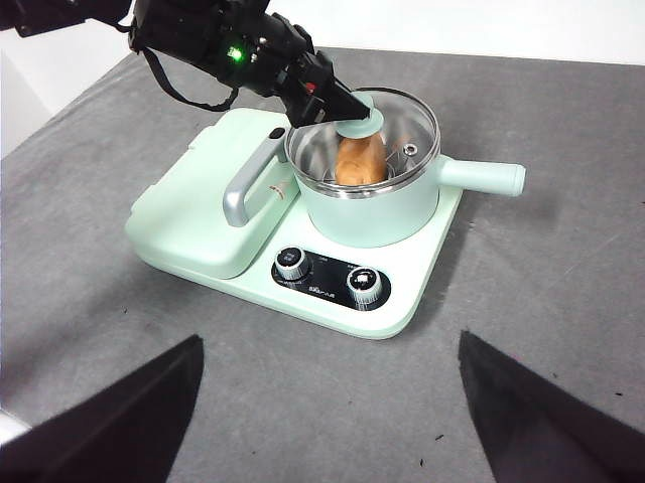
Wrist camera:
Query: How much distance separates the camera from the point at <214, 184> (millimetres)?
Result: ~557 mm
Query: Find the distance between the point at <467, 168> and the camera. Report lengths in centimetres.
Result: ~45.3 cm
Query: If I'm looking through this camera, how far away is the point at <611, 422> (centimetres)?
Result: ~7.8 cm
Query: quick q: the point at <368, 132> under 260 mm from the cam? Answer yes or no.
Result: no
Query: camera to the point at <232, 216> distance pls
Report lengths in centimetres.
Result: ~49.3 cm
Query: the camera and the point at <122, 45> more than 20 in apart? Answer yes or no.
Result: yes
